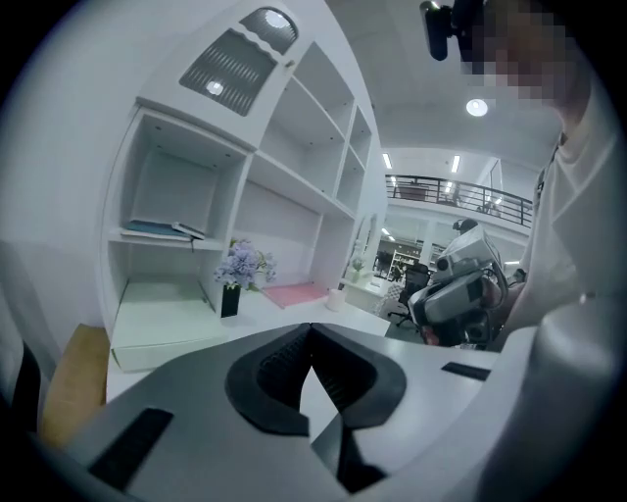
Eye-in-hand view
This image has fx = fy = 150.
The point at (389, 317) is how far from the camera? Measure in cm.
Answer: Approximately 270.8 centimeters.
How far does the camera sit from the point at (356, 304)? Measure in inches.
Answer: 52.7 inches or so.
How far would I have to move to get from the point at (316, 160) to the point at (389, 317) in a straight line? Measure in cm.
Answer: Just about 315.9 centimeters.
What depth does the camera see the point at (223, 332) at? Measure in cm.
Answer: Roughly 28.4 centimeters from the viewpoint.
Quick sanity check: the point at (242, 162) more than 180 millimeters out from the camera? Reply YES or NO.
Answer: YES
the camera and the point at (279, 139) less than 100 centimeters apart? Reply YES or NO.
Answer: YES
